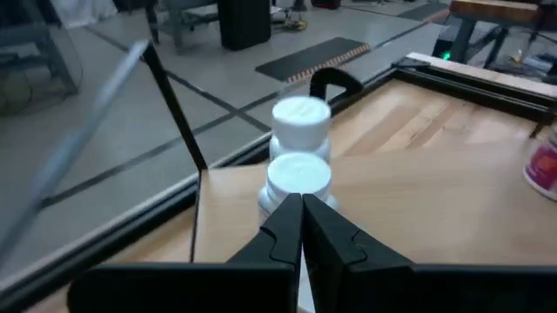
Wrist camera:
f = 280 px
For this image, determine the depth of the surface at (186,79). Answer in centimetres. Roughly is fine.
259cm
What distance is there between the surface at (351,144) and the surface at (399,99) in centimetres? Roughly is fine.
18cm
From the camera, how far is the surface at (351,144) in centimetres? Roughly is fine.
41cm
What distance is the surface at (136,133) from the camera at in centimetres? Roughly is fine.
196cm
